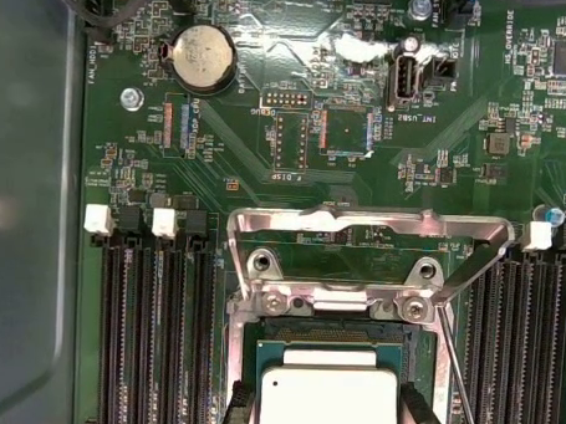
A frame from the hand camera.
Query: From the camera's viewpoint, would 'go left of the cpu' be a good hint for finding the round battery @ column 205, row 57?
Result: yes
Query: In standard pixel coordinates, does the dark square socket have a smaller x-coordinate than the round battery @ column 205, row 57?
Result: no
